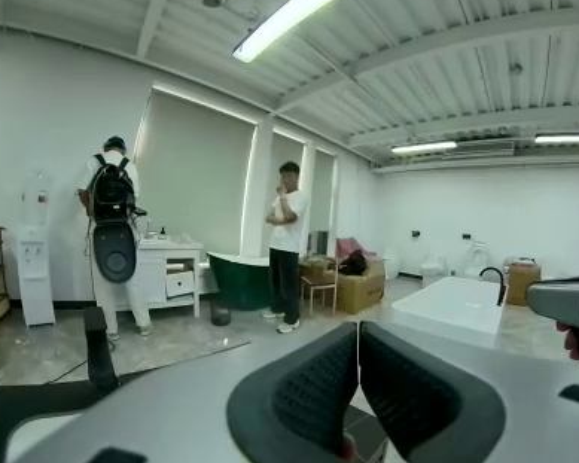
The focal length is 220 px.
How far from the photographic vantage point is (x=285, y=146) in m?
4.128

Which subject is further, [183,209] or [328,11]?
[183,209]

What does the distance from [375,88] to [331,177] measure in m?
2.469

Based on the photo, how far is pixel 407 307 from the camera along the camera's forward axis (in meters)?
1.589

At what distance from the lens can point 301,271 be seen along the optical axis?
372.5cm

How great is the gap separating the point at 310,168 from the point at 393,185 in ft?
8.206

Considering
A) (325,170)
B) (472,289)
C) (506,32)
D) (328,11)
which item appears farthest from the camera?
(325,170)

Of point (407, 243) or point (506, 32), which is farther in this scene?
point (407, 243)

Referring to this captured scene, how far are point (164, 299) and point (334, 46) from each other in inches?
132.77

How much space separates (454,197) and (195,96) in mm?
5393

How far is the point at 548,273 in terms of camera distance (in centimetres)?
256.3

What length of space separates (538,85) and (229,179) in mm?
4644

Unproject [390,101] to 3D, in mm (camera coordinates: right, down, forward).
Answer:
(1463, -2011, 2883)

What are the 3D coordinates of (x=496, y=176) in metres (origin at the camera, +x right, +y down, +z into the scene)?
(4.320, -1.143, 3.387)

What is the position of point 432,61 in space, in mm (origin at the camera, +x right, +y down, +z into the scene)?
(1509, -1960, 1796)

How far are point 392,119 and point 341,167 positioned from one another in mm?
1712

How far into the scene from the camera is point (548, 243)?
2.575 m

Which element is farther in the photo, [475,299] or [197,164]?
[197,164]

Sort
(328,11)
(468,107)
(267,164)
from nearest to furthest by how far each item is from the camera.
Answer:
(328,11) → (468,107) → (267,164)

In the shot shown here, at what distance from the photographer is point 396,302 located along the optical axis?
1683 millimetres

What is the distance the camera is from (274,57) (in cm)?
239.0

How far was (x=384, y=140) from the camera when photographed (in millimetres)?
3901

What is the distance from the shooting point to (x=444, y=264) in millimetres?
4091
